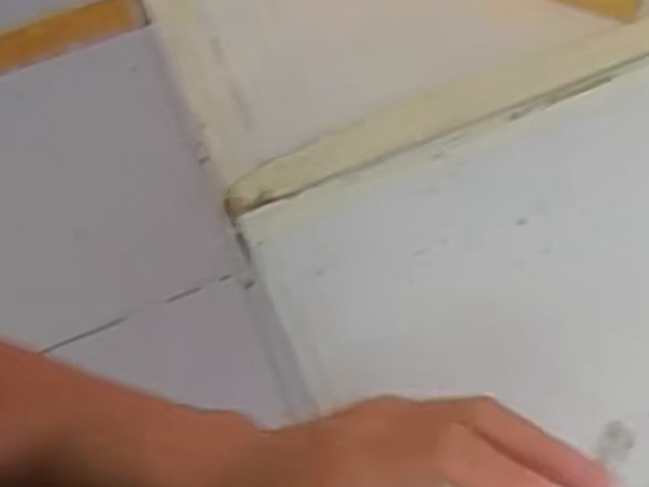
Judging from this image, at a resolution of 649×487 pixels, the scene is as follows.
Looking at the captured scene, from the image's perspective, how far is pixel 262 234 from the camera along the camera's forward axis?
1.543ft

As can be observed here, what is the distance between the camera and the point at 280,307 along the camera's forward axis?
460 millimetres

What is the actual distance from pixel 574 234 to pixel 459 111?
0.09 metres

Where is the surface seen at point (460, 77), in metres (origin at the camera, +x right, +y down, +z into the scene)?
(0.070, -0.086, 0.483)

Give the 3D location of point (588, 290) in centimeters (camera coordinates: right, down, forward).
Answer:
(12.1, 2.2, 43.1)

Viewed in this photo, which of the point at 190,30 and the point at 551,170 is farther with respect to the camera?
the point at 190,30

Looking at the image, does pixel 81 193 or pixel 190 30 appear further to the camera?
pixel 81 193

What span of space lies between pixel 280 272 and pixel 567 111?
16.8cm

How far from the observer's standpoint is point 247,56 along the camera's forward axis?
0.52m

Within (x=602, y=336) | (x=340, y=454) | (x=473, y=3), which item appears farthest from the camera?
(x=473, y=3)

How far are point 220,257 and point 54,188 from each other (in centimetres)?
27.0

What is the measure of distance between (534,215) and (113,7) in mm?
1337

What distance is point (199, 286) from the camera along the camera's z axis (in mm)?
1337

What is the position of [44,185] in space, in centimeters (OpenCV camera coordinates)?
(-39.8, -8.5, 141.9)

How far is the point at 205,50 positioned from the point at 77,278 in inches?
34.61

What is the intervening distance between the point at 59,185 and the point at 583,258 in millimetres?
1103

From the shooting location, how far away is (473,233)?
1.479 ft

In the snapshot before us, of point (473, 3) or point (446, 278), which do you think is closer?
point (446, 278)

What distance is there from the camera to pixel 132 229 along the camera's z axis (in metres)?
1.39

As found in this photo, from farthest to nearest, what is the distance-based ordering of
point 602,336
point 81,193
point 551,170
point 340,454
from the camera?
point 81,193
point 551,170
point 602,336
point 340,454

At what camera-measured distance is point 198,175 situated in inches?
57.04

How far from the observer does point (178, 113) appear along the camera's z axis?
149.0cm

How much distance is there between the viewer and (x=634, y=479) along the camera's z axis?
0.40 meters
